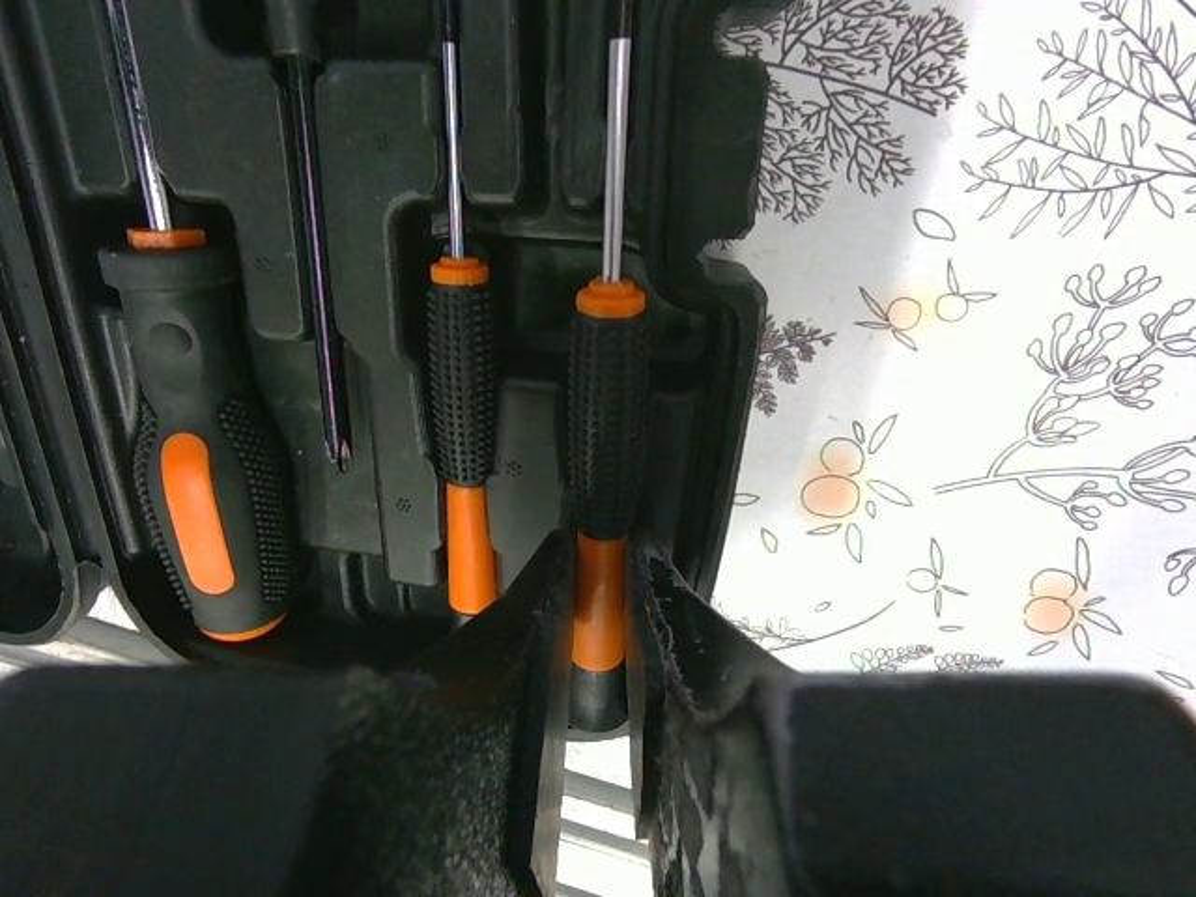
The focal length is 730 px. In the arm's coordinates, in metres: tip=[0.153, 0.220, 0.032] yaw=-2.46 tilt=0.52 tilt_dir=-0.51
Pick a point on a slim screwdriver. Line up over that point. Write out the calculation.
Slim screwdriver: at (608, 365)
Spot straight below the gripper: (624, 496)
Error right in the picture ≈ 0.005 m (measured parallel to the ground, though from here the point appears left of the landing spot)
Error up in the picture ≈ 0.043 m
Picture right, in the arm's axes = (cos(yaw), sin(yaw)) = (cos(-2.46), sin(-2.46)) = (-0.777, -0.630)
Picture up, in the arm's axes = (-sin(yaw), cos(yaw)) = (0.630, -0.777)
Move = error right × picture right + error up × picture up = 0.005 × (-0.777, -0.630) + 0.043 × (0.630, -0.777) = (0.023, -0.037) m
Goal = tip + move = (0.153, 0.220) + (0.023, -0.037) = (0.176, 0.183) m
Distance to move = √(0.023² + (-0.037)²) = 0.044 m
Already lined up (within 0.02 m)? 0.044 ≥ 0.02, so no
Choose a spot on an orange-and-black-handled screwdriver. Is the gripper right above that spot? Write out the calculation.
Orange-and-black-handled screwdriver: at (462, 341)
Spot straight below the gripper: (624, 496)
Error right in the picture ≈ -0.026 m
Error up in the picture ≈ 0.042 m
Picture right, in the arm's axes = (cos(yaw), sin(yaw)) = (cos(-2.46), sin(-2.46)) = (-0.777, -0.630)
Picture up, in the arm's axes = (-sin(yaw), cos(yaw)) = (0.630, -0.777)
Move = error right × picture right + error up × picture up = -0.026 × (-0.777, -0.630) + 0.042 × (0.630, -0.777) = (0.047, -0.016) m
Goal = tip + move = (0.153, 0.220) + (0.047, -0.016) = (0.200, 0.204) m
Distance to move = √(0.047² + (-0.016)²) = 0.050 m
Lined up (within 0.02 m)? 0.050 ≥ 0.02, so no
